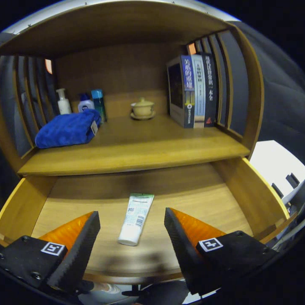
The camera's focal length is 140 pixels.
the countertop @ [135, 148] depth from viewpoint: 30.1 cm
proximity winner the spot at [185, 147] vs the spot at [74, 79]: The spot at [185, 147]
sensor-to-pulled-out drawer @ [238, 186] distance: 29.0 cm
the spot at [181, 219] observed depth: 11.6 cm
the spot at [62, 86] distance from viewpoint: 40.3 cm
Distance (the pulled-out drawer @ [238, 186], the spot at [181, 219]): 25.7 cm
depth to the spot at [74, 111]: 48.3 cm
estimated depth of the spot at [29, 127]: 25.7 cm
